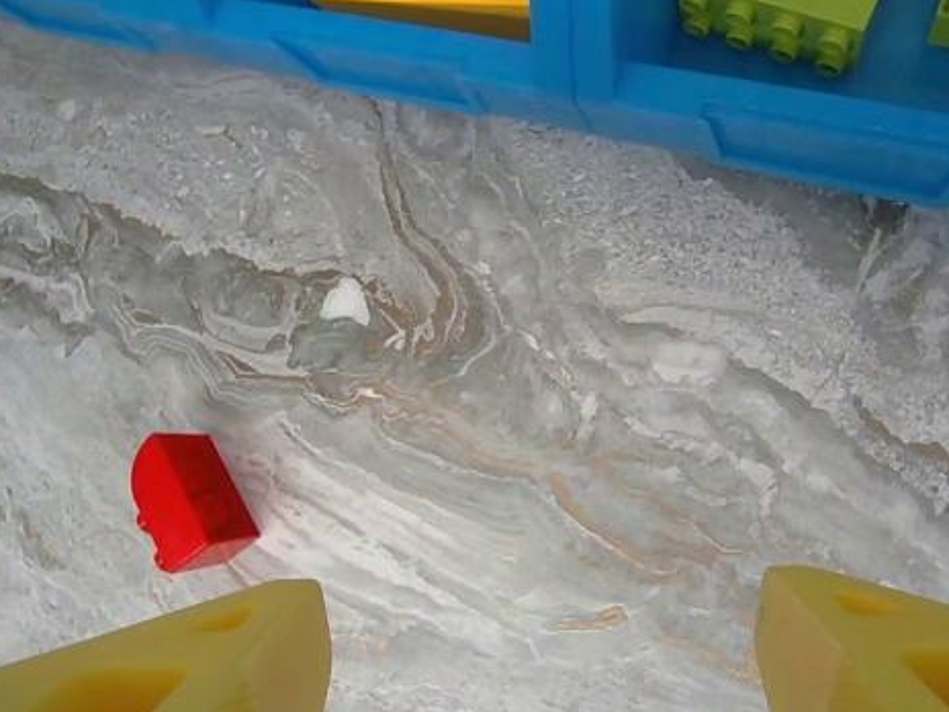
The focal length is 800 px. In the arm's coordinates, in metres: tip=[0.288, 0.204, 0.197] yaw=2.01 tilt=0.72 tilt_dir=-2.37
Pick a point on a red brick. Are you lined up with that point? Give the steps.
Red brick: at (193, 502)
Spot straight below the gripper: (693, 535)
Offset right in the picture ~ -0.172 m
Offset up in the picture ~ 0.013 m
Picture right, in the arm's axes = (cos(yaw), sin(yaw)) = (cos(2.01), sin(2.01)) = (-0.425, 0.905)
Picture up, in the arm's axes = (-sin(yaw), cos(yaw)) = (-0.905, -0.425)
Move = offset right * picture right + offset up * picture up = -0.172 * (-0.425, 0.905) + 0.013 * (-0.905, -0.425) = (0.061, -0.161) m
New position = tip + move = (0.288, 0.204) + (0.061, -0.161) = (0.349, 0.043) m
Distance to move = sqrt(0.061**2 + (-0.161)**2) = 0.172 m
Lined up (within 0.02 m)? 0.172 >= 0.02, so no
